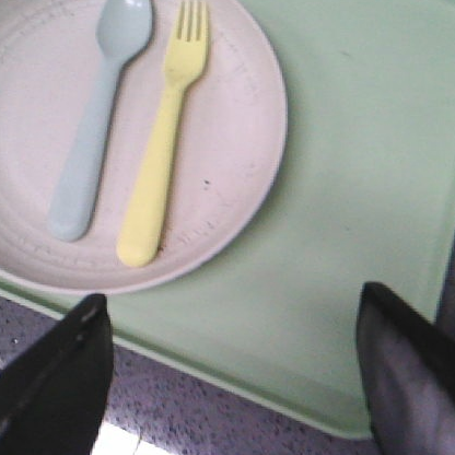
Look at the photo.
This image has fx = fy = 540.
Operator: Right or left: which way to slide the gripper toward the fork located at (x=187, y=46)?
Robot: I'm going with left.
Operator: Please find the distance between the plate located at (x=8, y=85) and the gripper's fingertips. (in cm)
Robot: I estimate 25.7cm.
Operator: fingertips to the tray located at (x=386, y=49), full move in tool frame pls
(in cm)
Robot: The gripper should go 9.0cm right, 3.0cm up and 24.3cm forward.
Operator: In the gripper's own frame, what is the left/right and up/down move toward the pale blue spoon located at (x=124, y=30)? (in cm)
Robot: Go 6.9cm left and 4.3cm up.
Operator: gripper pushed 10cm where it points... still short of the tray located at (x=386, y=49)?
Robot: Yes.
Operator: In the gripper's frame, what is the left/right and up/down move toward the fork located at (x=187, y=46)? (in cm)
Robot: The in-plane displacement from the gripper axis to the fork located at (x=187, y=46) amounts to 3.1cm left and 3.3cm up.
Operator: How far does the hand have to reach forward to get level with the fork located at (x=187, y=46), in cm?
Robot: 23.4cm forward.
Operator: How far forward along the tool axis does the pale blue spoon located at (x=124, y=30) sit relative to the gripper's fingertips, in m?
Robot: Still 0.235m.
